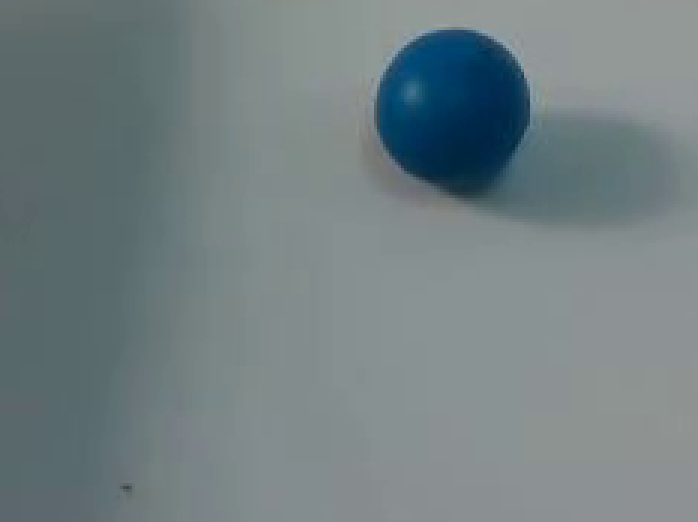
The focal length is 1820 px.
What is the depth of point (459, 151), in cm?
50.0
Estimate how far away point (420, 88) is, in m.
0.50
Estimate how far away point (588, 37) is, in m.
0.56
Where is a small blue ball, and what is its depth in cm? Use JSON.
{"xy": [456, 103], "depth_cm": 49.5}
